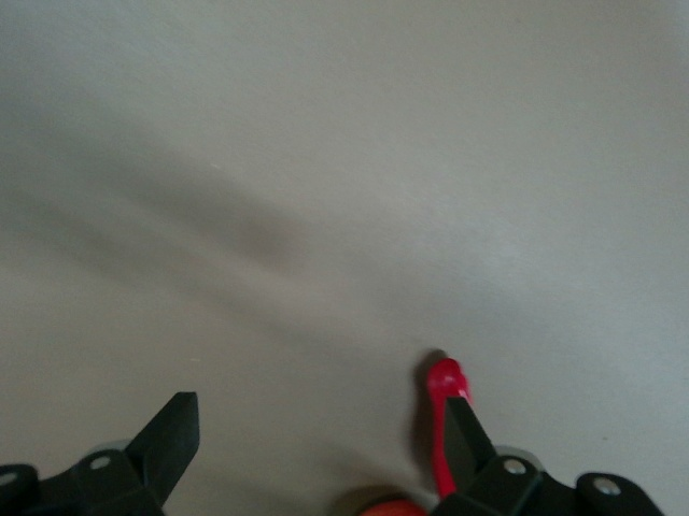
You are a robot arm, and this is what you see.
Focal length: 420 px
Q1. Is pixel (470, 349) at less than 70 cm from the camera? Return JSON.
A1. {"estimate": true}

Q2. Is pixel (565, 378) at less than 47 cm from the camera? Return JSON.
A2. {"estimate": true}

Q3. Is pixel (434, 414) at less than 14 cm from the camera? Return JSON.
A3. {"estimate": false}

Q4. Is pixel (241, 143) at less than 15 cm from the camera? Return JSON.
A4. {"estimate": false}

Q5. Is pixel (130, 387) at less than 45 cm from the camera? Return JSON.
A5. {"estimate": true}

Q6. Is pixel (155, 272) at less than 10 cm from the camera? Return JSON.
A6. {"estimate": false}

